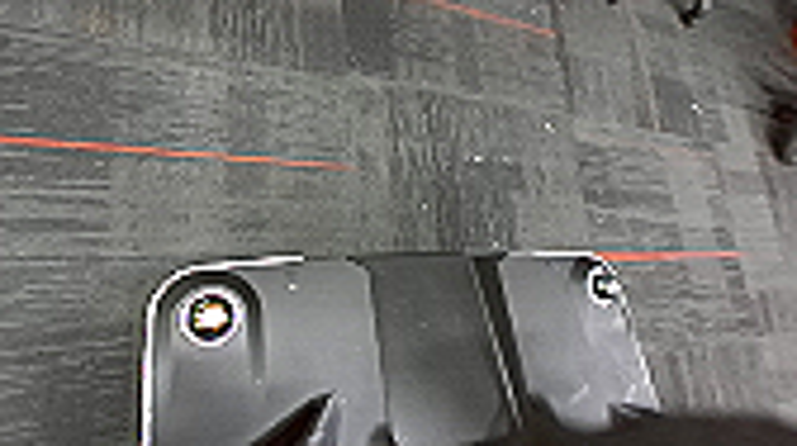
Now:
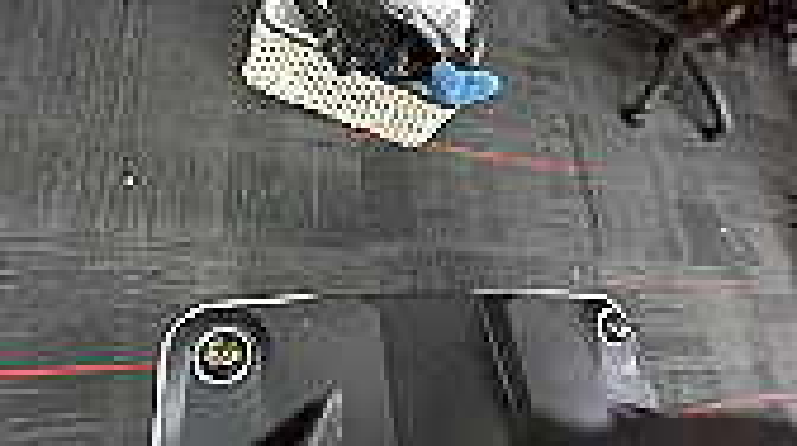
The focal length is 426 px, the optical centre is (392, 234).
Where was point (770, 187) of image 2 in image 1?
[746, 76]
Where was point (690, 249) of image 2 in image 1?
[661, 118]
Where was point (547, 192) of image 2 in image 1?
[524, 51]
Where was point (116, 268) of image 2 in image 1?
[111, 63]
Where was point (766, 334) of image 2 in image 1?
[728, 202]
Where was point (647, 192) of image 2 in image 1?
[623, 64]
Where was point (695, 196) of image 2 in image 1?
[668, 73]
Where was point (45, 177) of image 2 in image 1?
out of view
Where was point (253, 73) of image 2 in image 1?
out of view
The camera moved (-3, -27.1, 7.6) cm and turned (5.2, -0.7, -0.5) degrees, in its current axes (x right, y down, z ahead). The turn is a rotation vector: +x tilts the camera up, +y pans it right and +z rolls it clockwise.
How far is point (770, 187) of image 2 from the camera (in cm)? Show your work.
Same point in image 1: (746, 76)
Lens distortion: small
With the camera's turn undone = (746, 76) rotated by (-5.2, 0.7, 0.5) degrees = (746, 120)
Shift in y = 120 - 187 = -67 px
Pixels from centre = 120 - 234 = -114 px
Depth = (focal length * move down - pixels from centre * move ahead) / shift = (426 * (-27.1) - (-114) * 7.6) / (-67) = (-11544.6 - (-866.4)) / (-67) = -10678.2 / (-67) = 159.4 cm
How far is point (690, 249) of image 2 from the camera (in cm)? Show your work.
Same point in image 1: (661, 118)
Lens distortion: small
With the camera's turn undone = (661, 118) rotated by (-5.2, 0.7, 0.5) degrees = (664, 160)
Shift in y = 160 - 249 = -89 px
Pixels from centre = 160 - 234 = -74 px
Depth = (focal length * move down - pixels from centre * move ahead) / shift = (426 * (-27.1) - (-74) * 7.6) / (-89) = (-11544.6 - (-562.4)) / (-89) = -10982.2 / (-89) = 123.4 cm
